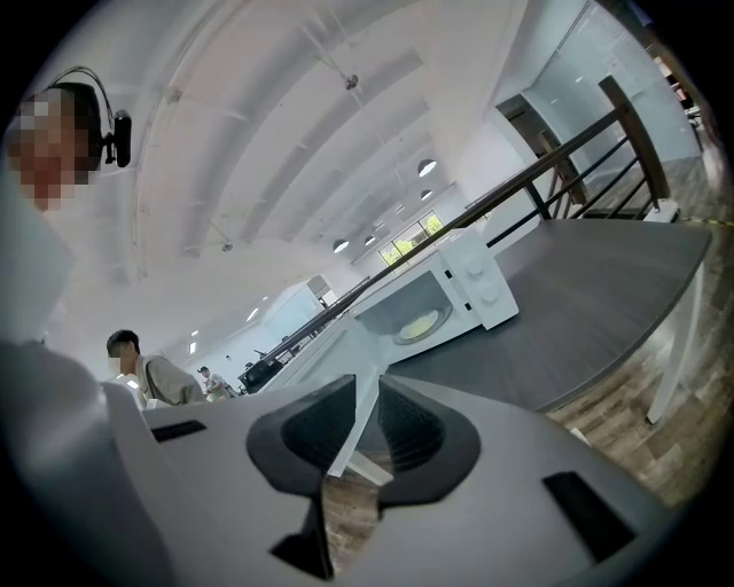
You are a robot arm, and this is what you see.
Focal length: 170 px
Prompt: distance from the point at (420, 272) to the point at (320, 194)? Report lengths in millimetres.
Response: 5092 mm

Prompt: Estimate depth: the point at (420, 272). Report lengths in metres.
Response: 0.458 m

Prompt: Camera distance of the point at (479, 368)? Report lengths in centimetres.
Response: 34.3 cm

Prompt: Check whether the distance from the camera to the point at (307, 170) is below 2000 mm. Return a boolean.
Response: False

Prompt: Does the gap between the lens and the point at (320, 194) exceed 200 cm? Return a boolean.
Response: True

